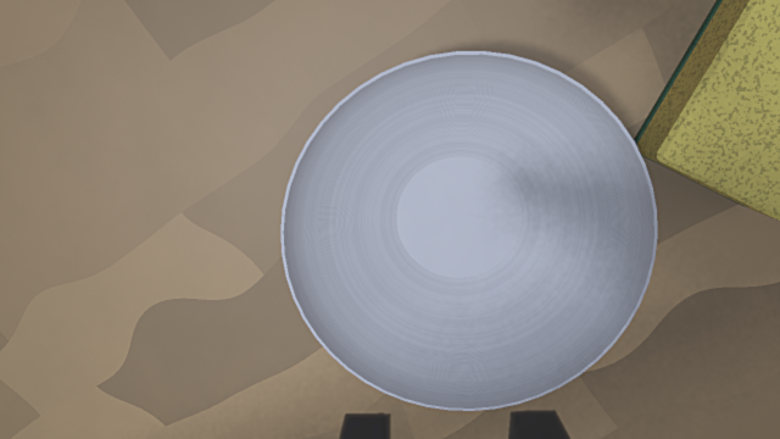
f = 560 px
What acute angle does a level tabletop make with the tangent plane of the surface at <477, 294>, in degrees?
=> 32
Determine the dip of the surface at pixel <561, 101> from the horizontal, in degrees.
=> 52
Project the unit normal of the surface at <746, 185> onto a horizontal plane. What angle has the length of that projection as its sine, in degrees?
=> 0
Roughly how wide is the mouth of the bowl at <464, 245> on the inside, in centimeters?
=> 15.4
